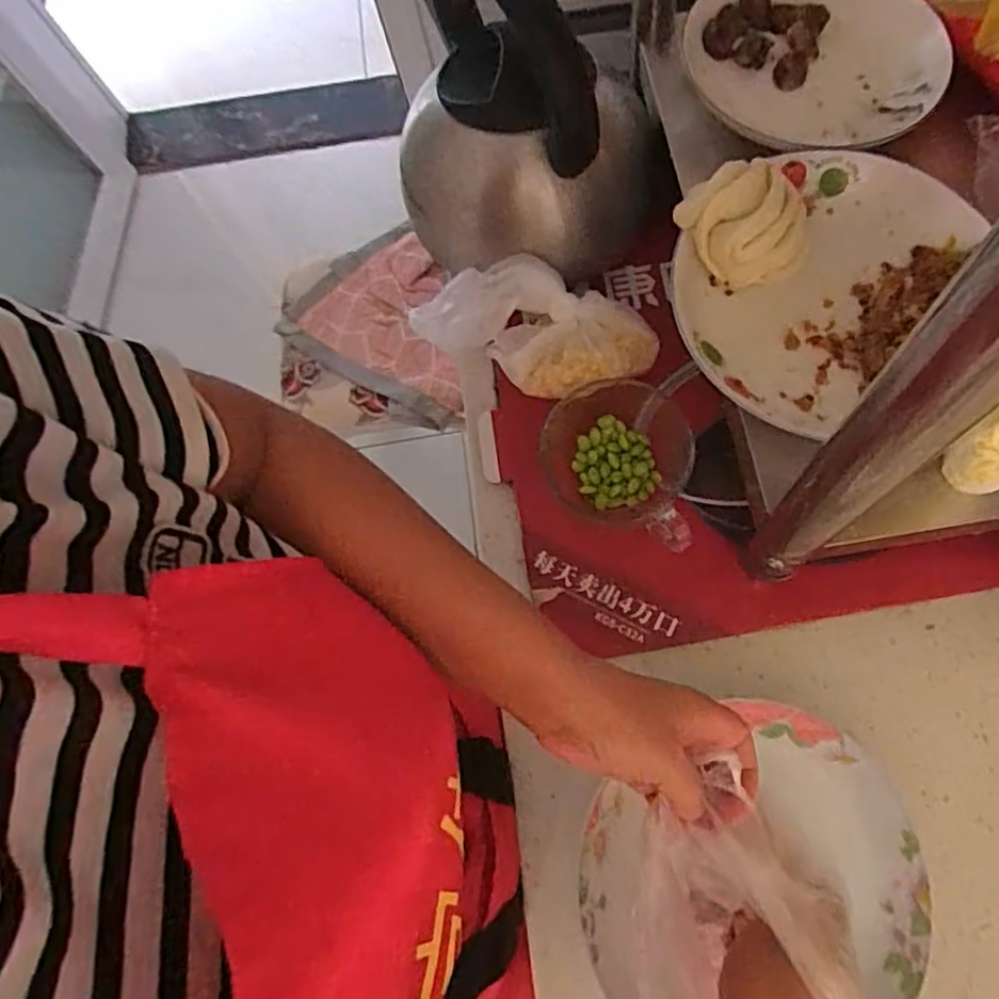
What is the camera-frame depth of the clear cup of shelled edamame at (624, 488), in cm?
51.7
